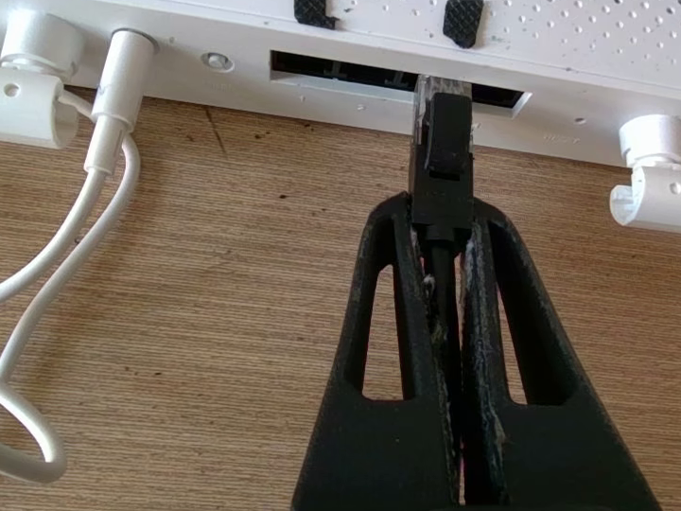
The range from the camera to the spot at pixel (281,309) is 6 in.
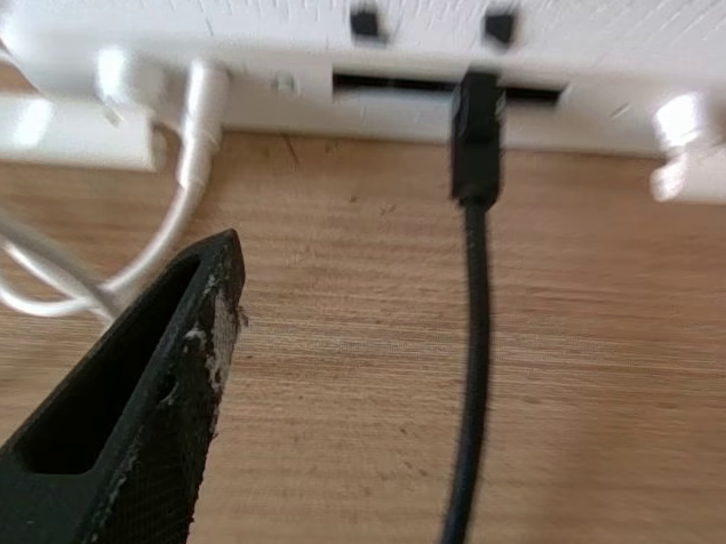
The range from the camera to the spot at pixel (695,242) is 8 in.
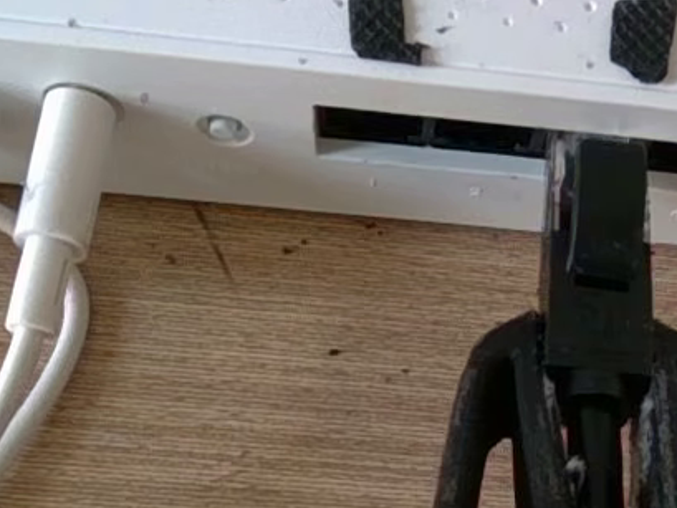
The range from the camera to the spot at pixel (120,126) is 6 in.
